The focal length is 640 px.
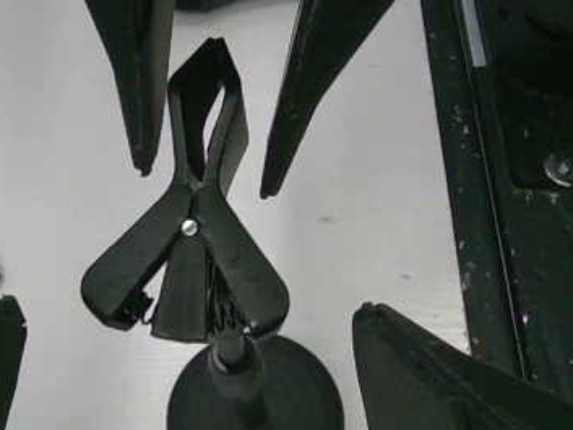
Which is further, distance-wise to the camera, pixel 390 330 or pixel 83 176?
pixel 83 176

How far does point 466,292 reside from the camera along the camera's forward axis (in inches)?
17.09

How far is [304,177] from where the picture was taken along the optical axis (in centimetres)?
47.6

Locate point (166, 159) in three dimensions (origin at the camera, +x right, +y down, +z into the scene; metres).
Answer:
(-0.093, -0.043, 0.488)

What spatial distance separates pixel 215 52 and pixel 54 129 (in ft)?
1.250

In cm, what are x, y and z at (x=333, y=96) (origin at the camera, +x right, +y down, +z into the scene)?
(3.6, -9.3, 51.1)

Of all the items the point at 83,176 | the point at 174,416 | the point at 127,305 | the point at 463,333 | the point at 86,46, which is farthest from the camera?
the point at 86,46

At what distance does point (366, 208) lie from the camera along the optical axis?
46.4 centimetres

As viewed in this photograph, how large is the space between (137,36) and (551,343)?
0.364 metres

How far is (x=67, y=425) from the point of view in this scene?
39.3 centimetres

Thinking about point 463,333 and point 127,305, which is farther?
point 463,333

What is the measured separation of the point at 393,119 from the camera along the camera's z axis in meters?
0.499

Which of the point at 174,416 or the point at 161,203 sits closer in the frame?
the point at 161,203

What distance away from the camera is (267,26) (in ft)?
1.788

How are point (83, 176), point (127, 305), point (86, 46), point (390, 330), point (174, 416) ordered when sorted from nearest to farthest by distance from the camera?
point (390, 330)
point (127, 305)
point (174, 416)
point (83, 176)
point (86, 46)

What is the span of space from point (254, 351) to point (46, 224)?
0.260 m

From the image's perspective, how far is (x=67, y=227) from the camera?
460mm

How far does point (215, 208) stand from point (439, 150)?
35.8 centimetres

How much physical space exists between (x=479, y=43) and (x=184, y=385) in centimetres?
35.6

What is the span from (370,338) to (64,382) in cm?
32.7

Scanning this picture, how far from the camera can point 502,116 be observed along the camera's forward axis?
0.492 m

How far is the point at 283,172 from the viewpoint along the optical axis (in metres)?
0.175

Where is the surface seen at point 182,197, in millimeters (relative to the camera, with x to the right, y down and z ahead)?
(-26, -4, 157)
